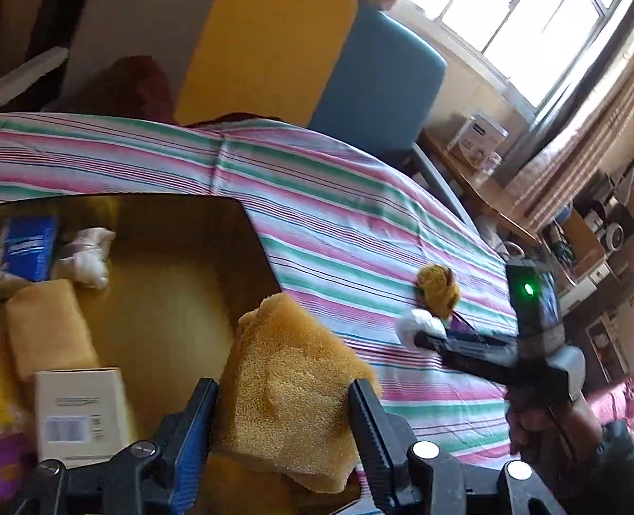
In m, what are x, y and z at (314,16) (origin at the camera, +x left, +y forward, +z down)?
(-0.012, 0.746, -0.675)

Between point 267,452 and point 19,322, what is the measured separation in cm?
18.9

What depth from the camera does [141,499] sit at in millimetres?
47

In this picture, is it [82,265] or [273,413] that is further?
[82,265]

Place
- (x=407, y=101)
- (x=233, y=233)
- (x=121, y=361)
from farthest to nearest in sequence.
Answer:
(x=407, y=101), (x=233, y=233), (x=121, y=361)

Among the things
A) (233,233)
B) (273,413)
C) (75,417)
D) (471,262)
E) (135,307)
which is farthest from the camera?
(471,262)

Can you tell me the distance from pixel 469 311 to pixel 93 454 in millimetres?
534

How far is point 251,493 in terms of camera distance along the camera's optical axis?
18.4cm

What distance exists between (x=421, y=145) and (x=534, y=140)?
753 millimetres

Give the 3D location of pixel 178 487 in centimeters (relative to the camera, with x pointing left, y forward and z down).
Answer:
(3.1, 5.7, 5.2)

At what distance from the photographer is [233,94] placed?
0.828 metres

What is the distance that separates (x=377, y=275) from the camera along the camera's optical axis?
434 millimetres

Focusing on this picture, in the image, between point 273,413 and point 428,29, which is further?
point 428,29

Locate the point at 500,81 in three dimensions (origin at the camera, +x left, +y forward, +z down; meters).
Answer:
(-0.896, 1.258, -0.867)

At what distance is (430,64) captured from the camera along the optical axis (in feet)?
2.989

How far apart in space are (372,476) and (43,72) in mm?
977

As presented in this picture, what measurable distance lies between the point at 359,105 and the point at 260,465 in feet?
3.324

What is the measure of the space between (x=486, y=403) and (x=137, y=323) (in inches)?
16.93

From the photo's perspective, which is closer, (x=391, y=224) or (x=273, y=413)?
(x=273, y=413)

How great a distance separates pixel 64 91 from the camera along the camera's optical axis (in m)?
0.658

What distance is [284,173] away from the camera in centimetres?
47.4

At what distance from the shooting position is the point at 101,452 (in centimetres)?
11.8

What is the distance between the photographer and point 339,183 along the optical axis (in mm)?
507
